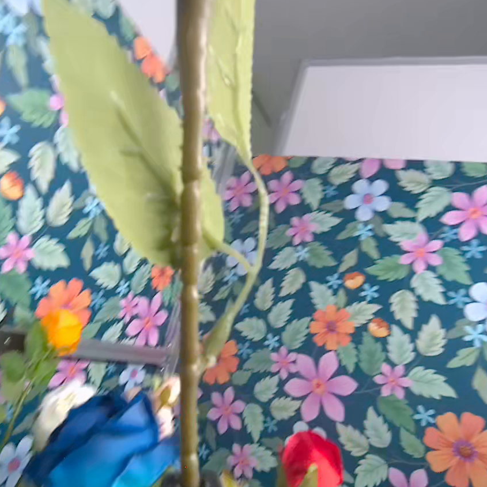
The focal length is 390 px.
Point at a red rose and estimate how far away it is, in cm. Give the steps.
Position in the image: (310, 478)
Edge pixels: (280, 470), (343, 473)
Apparent size = √((343 - 280)² + (473 - 470)²) = 63 px
Physical size ≈ 5.1 cm
Depth = focal length · physical size / apparent size = 390 · 5.1 / 63 = 31.6 cm
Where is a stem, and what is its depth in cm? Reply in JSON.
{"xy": [191, 10], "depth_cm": 7.2}
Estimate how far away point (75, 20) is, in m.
0.082
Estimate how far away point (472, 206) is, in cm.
73.3
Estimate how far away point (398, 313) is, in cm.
76.0
